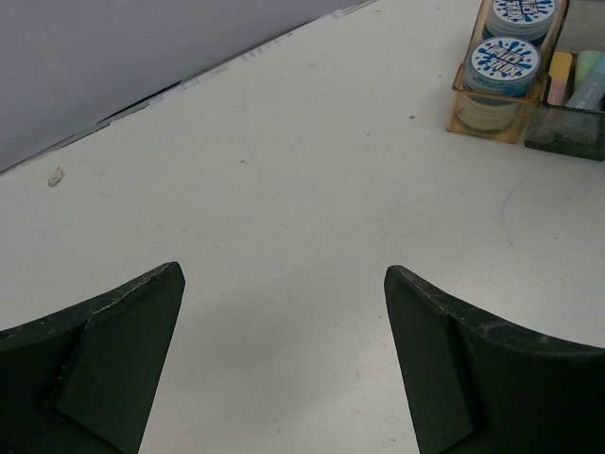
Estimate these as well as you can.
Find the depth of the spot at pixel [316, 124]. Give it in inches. about 17.9 in
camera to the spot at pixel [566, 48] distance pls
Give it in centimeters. about 42.4 cm
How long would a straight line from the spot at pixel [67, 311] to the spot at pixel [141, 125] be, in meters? about 0.475 m
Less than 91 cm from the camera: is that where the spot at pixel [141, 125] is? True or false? true
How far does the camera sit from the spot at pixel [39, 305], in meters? about 0.411 m
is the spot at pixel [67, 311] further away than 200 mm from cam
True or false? false
